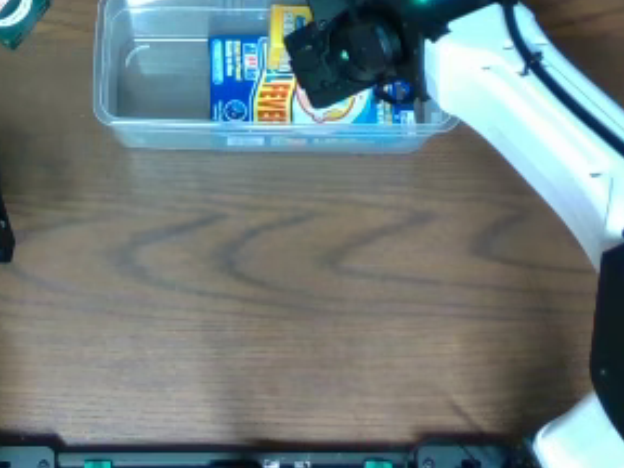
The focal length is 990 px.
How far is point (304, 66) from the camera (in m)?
0.772
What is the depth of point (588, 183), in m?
0.482
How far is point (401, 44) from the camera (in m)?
0.609
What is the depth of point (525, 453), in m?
0.701
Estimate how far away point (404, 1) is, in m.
0.606
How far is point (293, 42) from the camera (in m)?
0.772
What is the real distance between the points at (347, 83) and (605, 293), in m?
0.343
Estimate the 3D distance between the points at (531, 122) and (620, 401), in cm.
14.4
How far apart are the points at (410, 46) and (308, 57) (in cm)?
17.9
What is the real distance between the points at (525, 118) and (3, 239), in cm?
37.8
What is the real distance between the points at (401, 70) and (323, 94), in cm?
14.7
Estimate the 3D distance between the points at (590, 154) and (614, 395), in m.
0.120
